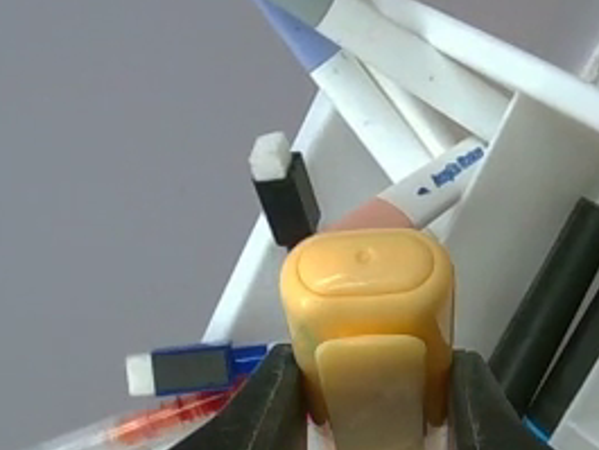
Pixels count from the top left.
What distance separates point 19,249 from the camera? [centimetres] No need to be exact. 40
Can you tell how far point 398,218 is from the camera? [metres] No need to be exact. 0.20
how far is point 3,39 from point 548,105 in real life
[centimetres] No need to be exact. 22
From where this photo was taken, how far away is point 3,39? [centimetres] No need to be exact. 35
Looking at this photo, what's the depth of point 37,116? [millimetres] 376
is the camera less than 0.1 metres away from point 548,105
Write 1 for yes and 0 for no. 0
